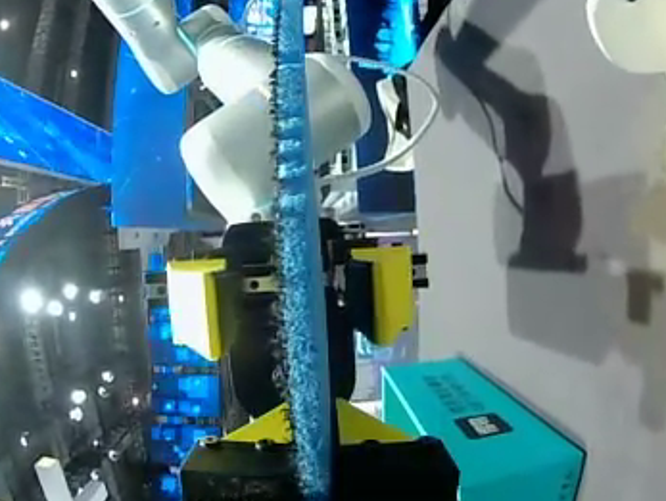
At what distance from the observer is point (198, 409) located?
20.907ft

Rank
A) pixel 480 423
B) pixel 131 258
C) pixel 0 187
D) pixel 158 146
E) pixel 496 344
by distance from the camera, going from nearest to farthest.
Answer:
pixel 480 423, pixel 496 344, pixel 158 146, pixel 0 187, pixel 131 258

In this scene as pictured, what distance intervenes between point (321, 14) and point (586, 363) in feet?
8.86

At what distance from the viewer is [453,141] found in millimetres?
649

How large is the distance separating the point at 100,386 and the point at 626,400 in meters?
6.80

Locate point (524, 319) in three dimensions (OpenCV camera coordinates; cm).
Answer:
(23.2, 8.3, 44.9)

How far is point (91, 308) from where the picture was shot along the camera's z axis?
5.39 m

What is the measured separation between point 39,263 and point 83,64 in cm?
295.4

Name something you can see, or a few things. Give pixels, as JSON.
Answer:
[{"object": "insole", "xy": [296, 179]}]

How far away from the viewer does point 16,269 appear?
3.97 metres

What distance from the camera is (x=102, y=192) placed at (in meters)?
5.64

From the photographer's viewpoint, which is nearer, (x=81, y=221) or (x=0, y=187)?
(x=0, y=187)

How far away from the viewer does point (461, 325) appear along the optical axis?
66.1 cm

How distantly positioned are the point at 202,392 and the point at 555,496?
692.7 cm

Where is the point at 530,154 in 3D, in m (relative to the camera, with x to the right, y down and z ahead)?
(0.225, -0.110, 0.417)

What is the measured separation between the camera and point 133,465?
5.79 meters

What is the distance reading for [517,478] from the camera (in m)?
0.30

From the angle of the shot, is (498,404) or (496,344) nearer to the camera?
(498,404)
